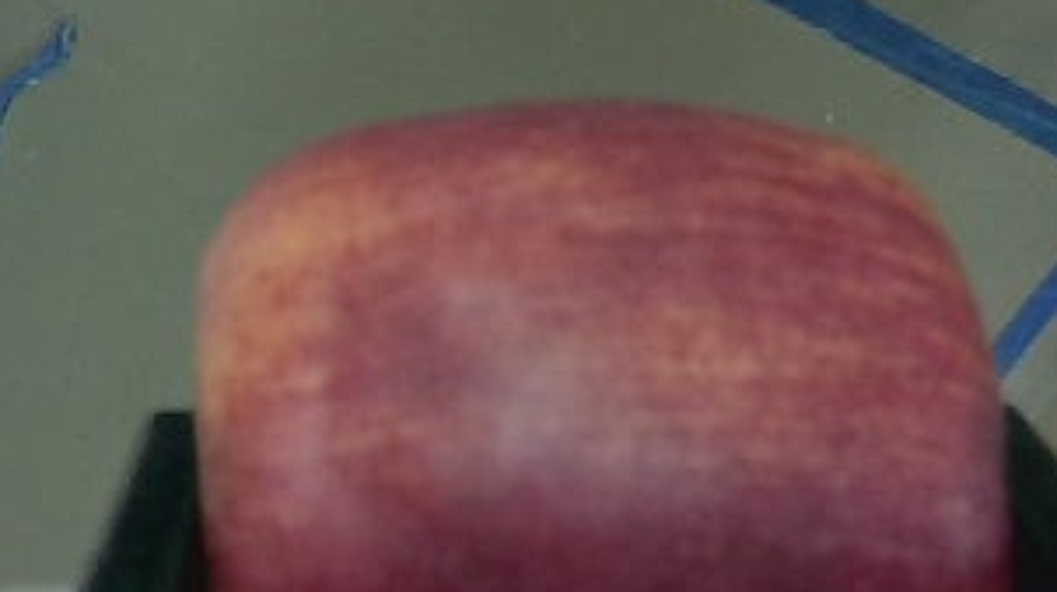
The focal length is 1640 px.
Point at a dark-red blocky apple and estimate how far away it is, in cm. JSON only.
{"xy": [610, 516], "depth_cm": 12.1}
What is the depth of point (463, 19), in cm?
32.0
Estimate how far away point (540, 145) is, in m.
0.14
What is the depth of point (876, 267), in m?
0.14
